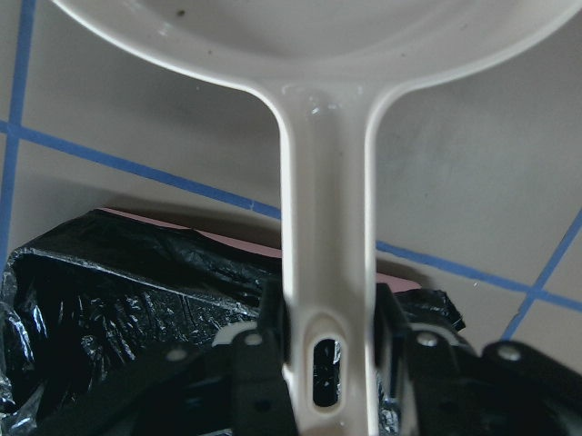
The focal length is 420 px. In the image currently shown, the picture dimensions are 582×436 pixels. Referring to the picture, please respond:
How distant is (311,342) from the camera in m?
0.14

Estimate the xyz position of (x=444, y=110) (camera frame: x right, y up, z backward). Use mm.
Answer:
(122, 88, -341)

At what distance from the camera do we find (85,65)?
1.066ft

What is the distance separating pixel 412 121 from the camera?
1.123 feet

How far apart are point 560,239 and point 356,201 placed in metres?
0.32

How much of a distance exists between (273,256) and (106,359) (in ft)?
0.50

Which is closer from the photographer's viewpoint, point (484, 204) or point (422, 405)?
point (422, 405)

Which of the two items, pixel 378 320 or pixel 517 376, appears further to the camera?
pixel 378 320

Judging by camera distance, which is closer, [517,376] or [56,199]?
[517,376]

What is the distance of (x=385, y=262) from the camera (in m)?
0.37

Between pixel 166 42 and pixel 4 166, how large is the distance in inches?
10.92

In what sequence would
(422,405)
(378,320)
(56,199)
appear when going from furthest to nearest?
(56,199), (378,320), (422,405)

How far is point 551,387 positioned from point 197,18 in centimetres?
16.0

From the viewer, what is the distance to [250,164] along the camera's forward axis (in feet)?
1.14

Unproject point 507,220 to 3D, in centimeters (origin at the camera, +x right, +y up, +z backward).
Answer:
(18.6, -0.1, -36.5)

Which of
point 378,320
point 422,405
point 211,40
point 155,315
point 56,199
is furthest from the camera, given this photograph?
point 56,199

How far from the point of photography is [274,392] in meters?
0.09

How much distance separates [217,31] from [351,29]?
0.05 metres

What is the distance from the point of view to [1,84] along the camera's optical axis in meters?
0.33

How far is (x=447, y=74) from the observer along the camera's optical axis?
0.440 ft

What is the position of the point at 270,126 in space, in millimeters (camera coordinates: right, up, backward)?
(-19, 75, -342)

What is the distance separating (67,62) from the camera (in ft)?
1.06

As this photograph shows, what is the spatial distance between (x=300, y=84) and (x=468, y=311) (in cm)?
31.9
